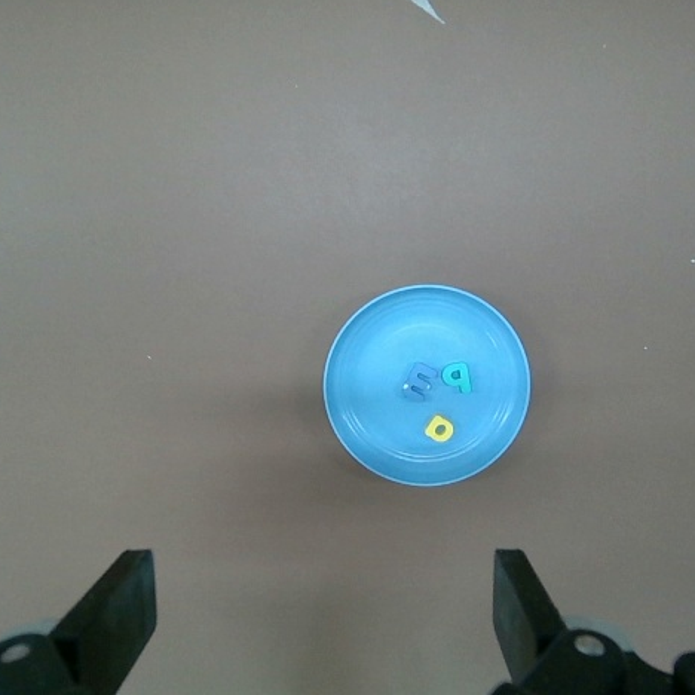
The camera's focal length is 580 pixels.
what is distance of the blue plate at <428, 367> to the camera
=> 57 cm
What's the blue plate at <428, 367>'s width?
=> 20 cm
